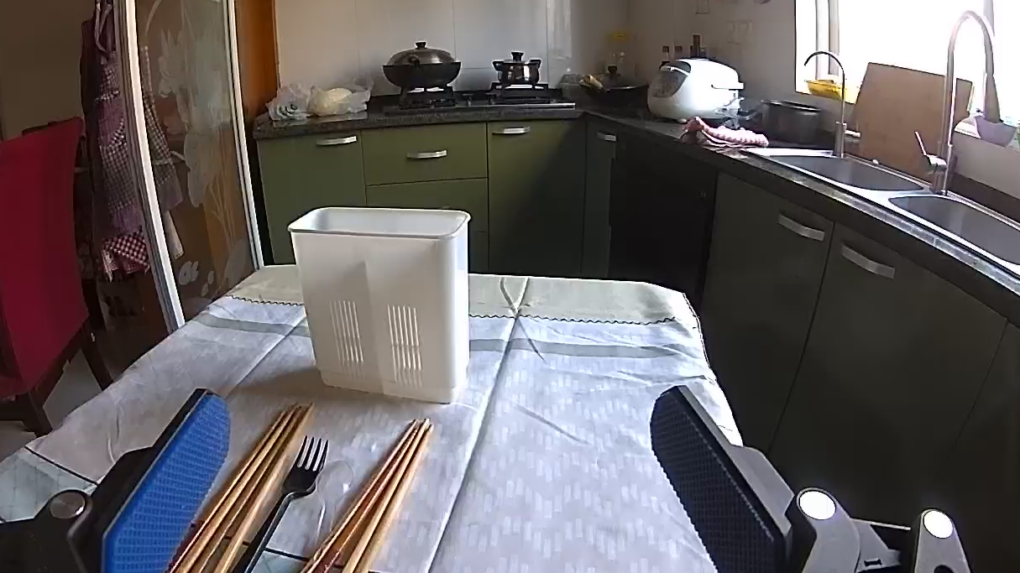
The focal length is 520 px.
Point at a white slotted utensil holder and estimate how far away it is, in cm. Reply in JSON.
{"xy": [384, 301], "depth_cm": 41.7}
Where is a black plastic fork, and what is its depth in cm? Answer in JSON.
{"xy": [279, 515], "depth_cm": 32.3}
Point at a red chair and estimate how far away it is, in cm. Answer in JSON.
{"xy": [27, 272], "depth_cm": 92.5}
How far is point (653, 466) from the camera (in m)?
0.347
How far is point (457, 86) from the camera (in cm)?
235.0
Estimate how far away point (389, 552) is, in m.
0.296
